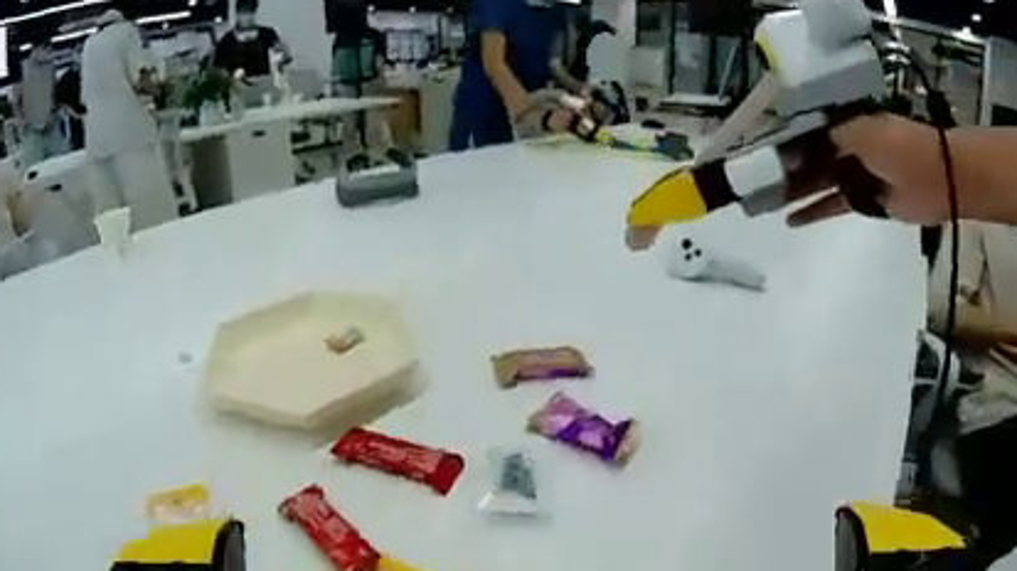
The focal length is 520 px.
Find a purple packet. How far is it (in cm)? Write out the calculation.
Pixel: (562, 422)
Edges: (539, 408), (635, 448)
Size in the image = √((635 − 539)² + (448 − 408)²) = 104 px
True size ≈ 8.1 cm
Distance from the camera = focal length × true size ÷ size in the image = 520 × 8.1 ÷ 104 = 40.5 cm
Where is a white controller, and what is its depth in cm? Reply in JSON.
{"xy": [690, 262], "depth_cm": 66.2}
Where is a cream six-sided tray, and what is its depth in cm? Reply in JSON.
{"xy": [274, 372], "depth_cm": 44.4}
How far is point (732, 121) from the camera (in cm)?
30.1
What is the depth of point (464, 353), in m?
0.500
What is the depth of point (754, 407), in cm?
42.4
